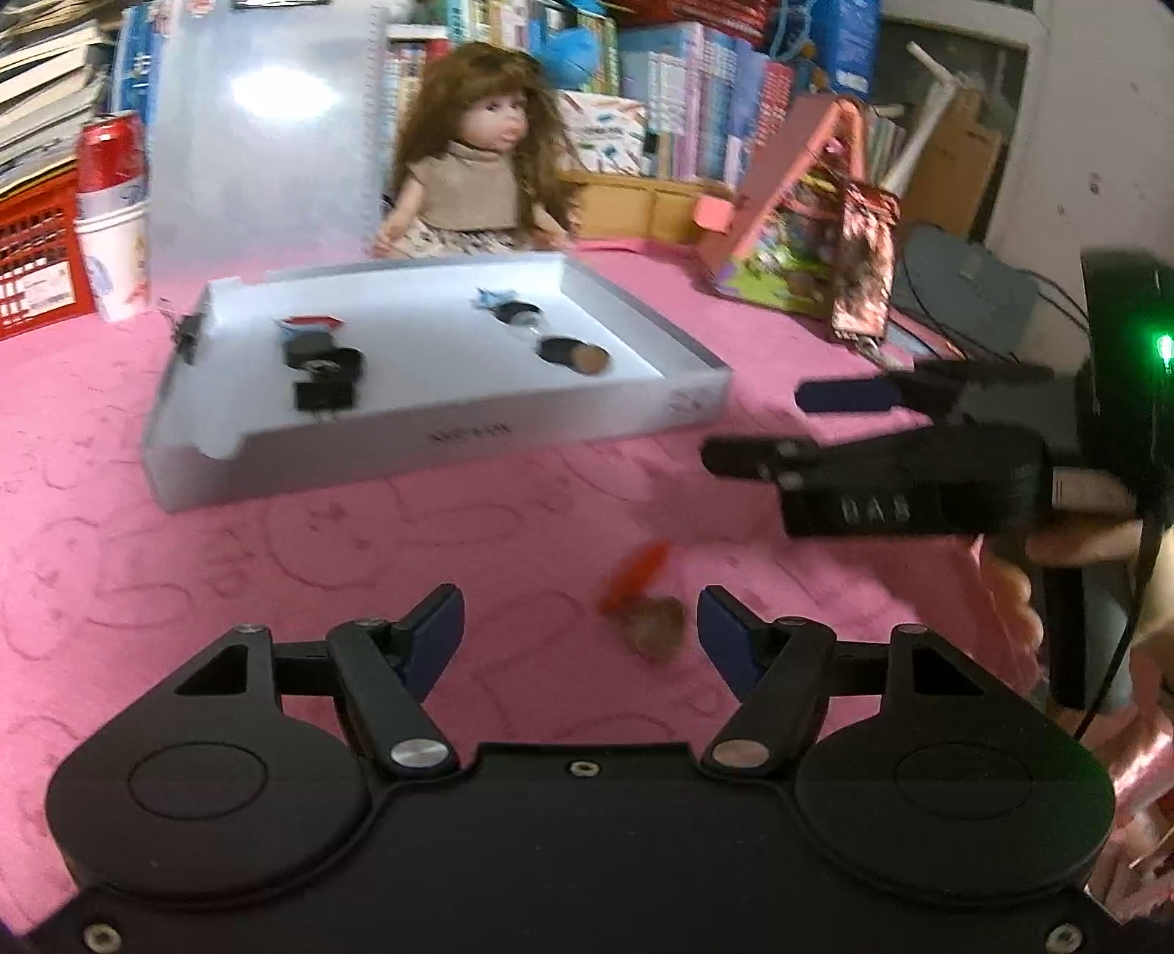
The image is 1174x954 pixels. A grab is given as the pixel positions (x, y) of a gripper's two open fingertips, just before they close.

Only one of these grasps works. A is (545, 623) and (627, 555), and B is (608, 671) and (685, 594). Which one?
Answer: B

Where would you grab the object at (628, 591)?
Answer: [[585, 652], [706, 607]]

